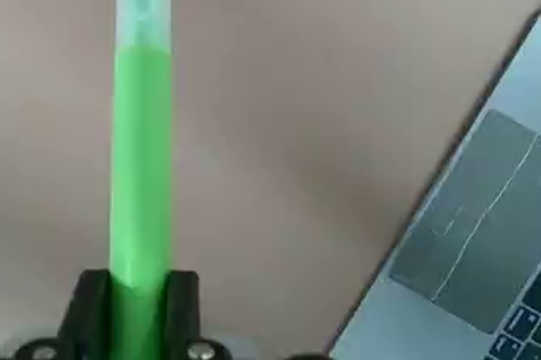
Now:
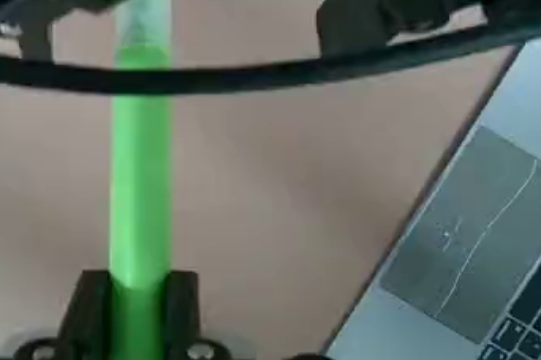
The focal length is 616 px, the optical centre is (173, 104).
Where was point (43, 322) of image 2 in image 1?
[42, 323]
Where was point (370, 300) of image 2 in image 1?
[379, 292]
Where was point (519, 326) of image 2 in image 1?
[533, 314]
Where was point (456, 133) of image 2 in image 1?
[465, 117]
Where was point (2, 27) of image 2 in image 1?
moved
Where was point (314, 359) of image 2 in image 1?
on the gripper
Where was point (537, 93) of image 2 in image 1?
out of view
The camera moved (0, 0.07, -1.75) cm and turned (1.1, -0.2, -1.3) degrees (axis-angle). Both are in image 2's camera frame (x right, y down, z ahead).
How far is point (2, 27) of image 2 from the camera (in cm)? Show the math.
Match in image 1: it moved, so can't triangulate
Estimated depth ≈ 13.4 cm
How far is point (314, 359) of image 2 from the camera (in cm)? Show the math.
Match in image 1: it moves with the camera, so can't triangulate
Estimated depth ≈ 10.7 cm
